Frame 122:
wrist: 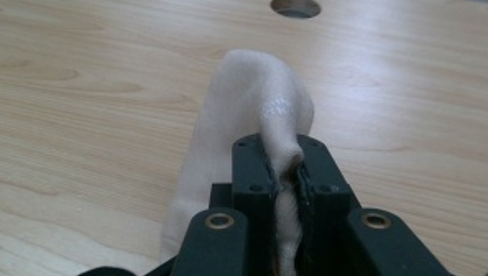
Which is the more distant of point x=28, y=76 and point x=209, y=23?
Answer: point x=209, y=23
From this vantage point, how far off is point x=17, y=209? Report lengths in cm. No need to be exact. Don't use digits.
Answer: eighteen centimetres
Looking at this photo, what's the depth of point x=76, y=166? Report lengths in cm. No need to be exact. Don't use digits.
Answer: twenty centimetres
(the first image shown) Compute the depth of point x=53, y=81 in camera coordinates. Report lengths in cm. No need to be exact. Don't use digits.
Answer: twenty-five centimetres
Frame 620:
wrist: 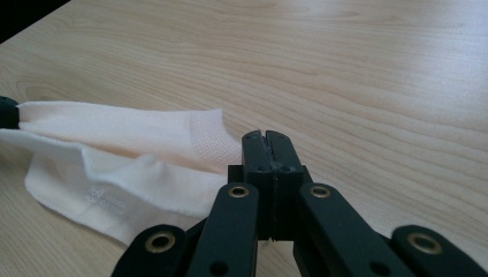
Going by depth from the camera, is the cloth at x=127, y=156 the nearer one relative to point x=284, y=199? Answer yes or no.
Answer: no
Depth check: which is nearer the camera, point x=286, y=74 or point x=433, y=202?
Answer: point x=433, y=202
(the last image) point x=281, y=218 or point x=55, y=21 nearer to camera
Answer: point x=281, y=218
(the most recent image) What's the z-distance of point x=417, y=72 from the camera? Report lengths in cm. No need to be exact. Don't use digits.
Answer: nineteen centimetres
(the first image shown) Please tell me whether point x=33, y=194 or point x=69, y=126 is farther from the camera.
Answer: point x=69, y=126
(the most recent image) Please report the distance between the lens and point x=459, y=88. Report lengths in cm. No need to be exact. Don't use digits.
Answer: seventeen centimetres
